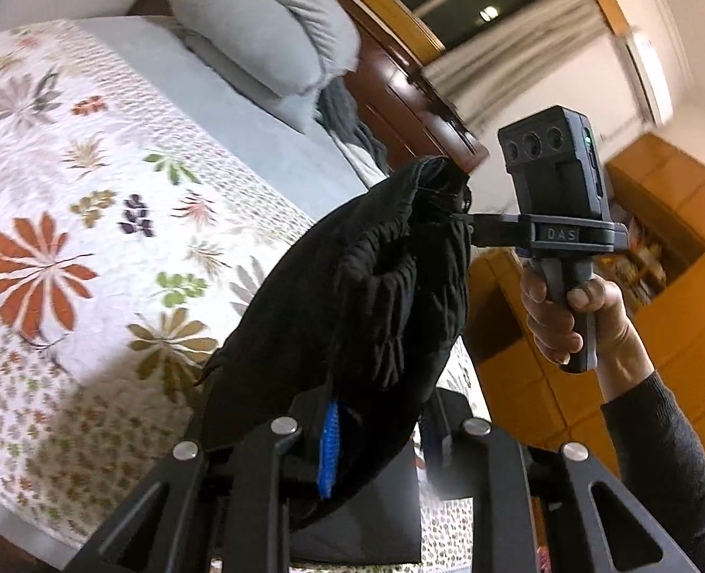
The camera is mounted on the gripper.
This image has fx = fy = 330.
Is the point at [528, 394] more in the foreground than the point at [240, 78]? Return JSON. -> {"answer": false}
How far from the camera would you say the beige curtain at [506, 58] is? (Unit: m) Return JSON. -> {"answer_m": 1.46}
Compare the depth of the point at [586, 154] and the point at [646, 257]; which is closer to the camera? Return JSON. -> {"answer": "point at [586, 154]"}
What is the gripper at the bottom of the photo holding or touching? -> black fabric
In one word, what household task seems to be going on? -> folding
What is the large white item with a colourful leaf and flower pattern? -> a bedspread
Okay, how far behind the grey pillow at [266, 26] does the dark wooden headboard at [410, 106] sit? (Unit: m) Return JSON. -> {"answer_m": 0.97}
